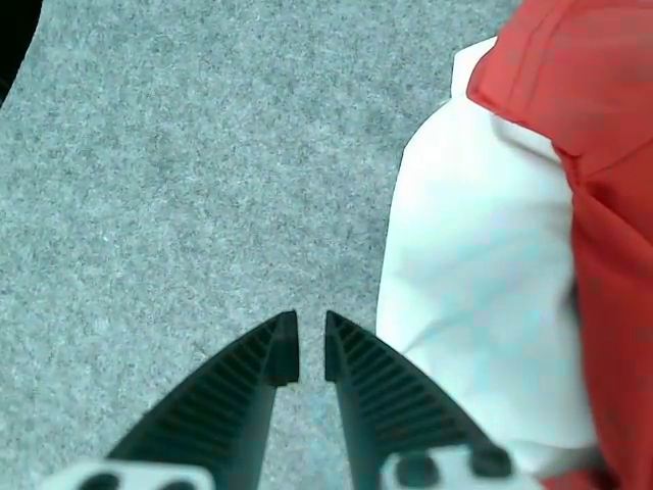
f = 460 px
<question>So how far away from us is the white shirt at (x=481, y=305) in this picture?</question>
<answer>Depth: 15.6 centimeters.</answer>
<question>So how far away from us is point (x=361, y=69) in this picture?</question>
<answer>Depth: 21.6 centimeters.</answer>
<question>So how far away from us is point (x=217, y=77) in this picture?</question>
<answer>Depth: 22.8 centimeters.</answer>
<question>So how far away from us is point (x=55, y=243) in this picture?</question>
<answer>Depth: 24.8 centimeters.</answer>
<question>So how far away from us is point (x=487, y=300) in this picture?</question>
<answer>Depth: 15.6 centimeters.</answer>
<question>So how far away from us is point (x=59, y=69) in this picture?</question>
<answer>Depth: 24.5 centimeters.</answer>
